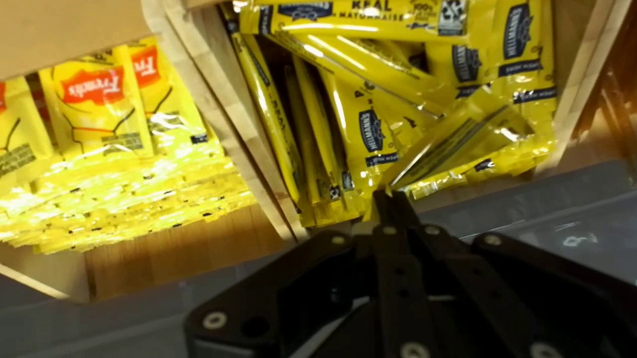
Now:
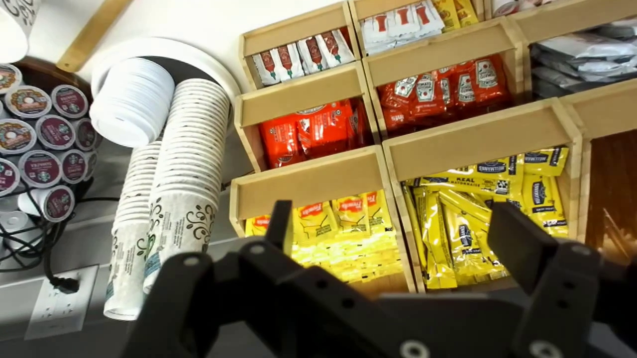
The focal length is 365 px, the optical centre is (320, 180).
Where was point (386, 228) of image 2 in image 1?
[194, 138]
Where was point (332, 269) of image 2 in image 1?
[125, 220]
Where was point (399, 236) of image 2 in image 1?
[233, 149]
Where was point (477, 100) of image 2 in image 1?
out of view
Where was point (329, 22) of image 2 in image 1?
out of view
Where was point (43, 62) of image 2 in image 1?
out of view
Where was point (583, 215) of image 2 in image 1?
[591, 73]
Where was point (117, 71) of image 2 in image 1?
out of view
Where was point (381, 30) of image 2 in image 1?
out of view
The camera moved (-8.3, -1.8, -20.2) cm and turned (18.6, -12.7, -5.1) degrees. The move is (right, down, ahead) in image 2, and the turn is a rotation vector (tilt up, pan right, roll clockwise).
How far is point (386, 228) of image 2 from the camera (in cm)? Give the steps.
Same point in image 1: (194, 138)
Lens distortion: small
Without the rotation = (194, 138) rotated by (-18.6, 12.7, 5.1) degrees = (278, 250)
Disparity in x = 278 − 386 = -108 px
Pixels from centre = 278 − 320 = -42 px
Depth = (focal length × move right − pixels from centre × move ahead) ÷ disparity = (365 × (-8.3) − (-42) × (-20.2)) ÷ (-108) = (-3029.5 − 848.4) ÷ (-108) = -3877.9 ÷ (-108) = 35.9 cm
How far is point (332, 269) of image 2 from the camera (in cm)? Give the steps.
Same point in image 1: (125, 220)
Lens distortion: small
Without the rotation = (125, 220) rotated by (-18.6, 12.7, 5.1) degrees = (201, 325)
Disparity in x = 201 − 332 = -131 px
Pixels from centre = 201 − 320 = -119 px
Depth = (focal length × move right − pixels from centre × move ahead) ÷ disparity = (365 × (-8.3) − (-119) × (-20.2)) ÷ (-131) = (-3029.5 − 2403.8) ÷ (-131) = -5433.3 ÷ (-131) = 41.5 cm
